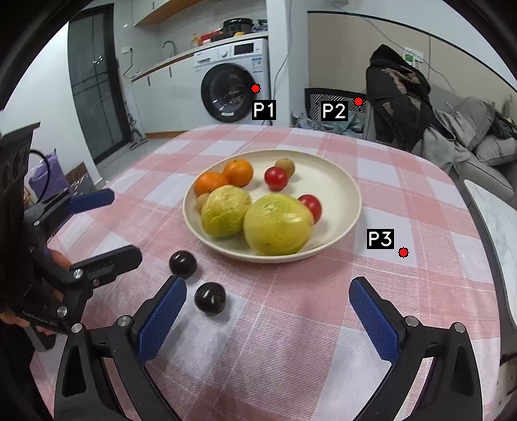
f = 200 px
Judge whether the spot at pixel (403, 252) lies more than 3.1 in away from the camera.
yes
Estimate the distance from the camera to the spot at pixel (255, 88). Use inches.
It's about 43.4 in away.
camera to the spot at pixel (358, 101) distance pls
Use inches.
It's about 53.1 in away.
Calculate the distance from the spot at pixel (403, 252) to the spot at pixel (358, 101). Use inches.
Close to 68.0 in.
